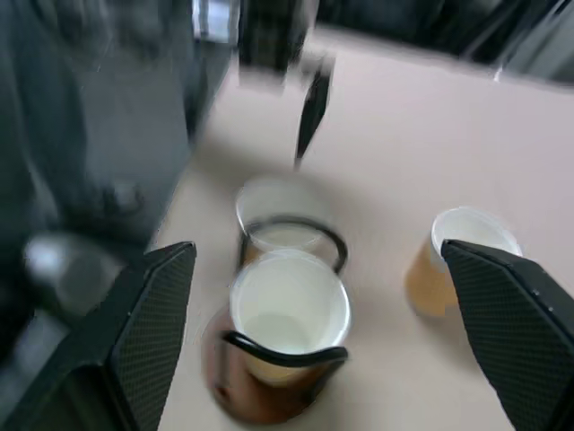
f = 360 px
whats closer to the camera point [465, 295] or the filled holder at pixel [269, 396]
point [465, 295]
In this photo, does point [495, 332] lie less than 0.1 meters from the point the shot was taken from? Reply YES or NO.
YES.
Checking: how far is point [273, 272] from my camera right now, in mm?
234
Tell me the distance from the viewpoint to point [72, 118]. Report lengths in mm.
943
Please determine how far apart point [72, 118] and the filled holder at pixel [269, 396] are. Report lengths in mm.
959
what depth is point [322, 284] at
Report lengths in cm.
23.5
